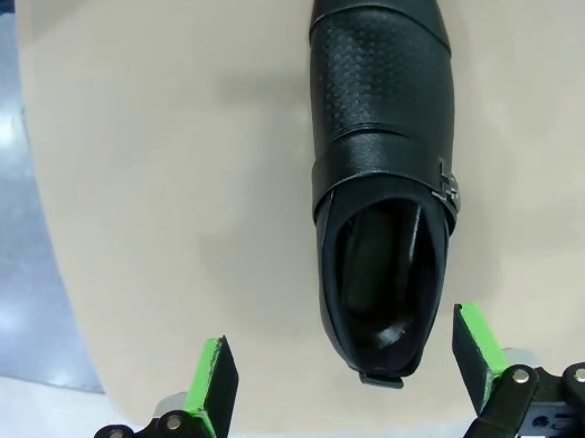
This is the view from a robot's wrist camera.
### How far does point (84, 251) lie from the point of view of this shot, in cm?
30.7

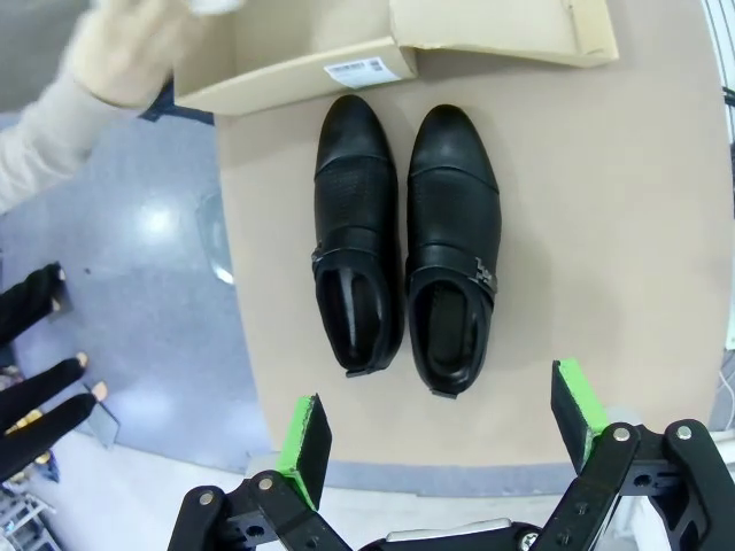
### How far does point (484, 274) lie from the point of view of this shot, in cm?
35.1

